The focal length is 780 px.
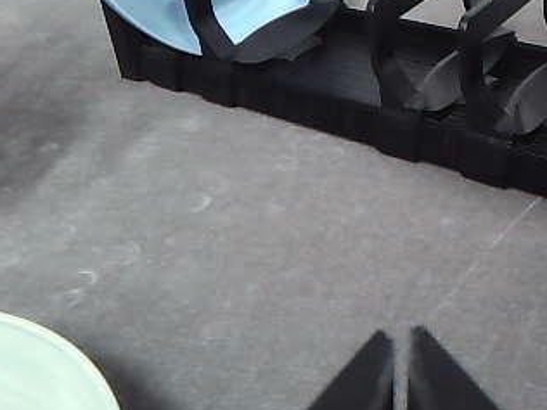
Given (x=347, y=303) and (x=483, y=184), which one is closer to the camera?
(x=347, y=303)

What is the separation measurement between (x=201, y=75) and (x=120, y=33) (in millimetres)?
61

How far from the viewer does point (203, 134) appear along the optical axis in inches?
17.07

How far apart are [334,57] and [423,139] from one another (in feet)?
0.412

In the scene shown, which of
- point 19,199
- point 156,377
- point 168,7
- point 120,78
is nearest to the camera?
point 156,377

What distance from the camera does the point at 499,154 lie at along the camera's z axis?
346mm

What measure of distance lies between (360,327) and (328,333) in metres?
0.012

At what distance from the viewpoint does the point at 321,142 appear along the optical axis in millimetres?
410

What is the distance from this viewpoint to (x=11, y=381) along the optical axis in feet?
0.933

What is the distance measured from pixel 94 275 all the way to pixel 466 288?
0.155m

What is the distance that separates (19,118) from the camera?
476 mm

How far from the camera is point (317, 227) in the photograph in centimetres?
35.1

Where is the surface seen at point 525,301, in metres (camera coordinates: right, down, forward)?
(0.096, 0.038, 0.293)

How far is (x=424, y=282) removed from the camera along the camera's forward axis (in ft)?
1.017

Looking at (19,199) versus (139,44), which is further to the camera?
(139,44)

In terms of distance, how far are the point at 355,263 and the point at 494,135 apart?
89 mm

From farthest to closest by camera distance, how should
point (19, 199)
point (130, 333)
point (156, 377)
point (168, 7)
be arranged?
point (168, 7), point (19, 199), point (130, 333), point (156, 377)

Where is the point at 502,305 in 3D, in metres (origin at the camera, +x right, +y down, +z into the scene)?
(0.087, 0.039, 0.293)

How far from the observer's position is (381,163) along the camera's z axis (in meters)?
0.385

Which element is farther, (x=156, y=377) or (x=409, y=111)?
(x=409, y=111)

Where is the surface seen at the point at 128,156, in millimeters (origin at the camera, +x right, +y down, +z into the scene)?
(-74, -26, 424)

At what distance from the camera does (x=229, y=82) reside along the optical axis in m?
0.447

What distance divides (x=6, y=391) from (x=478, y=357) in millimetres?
161
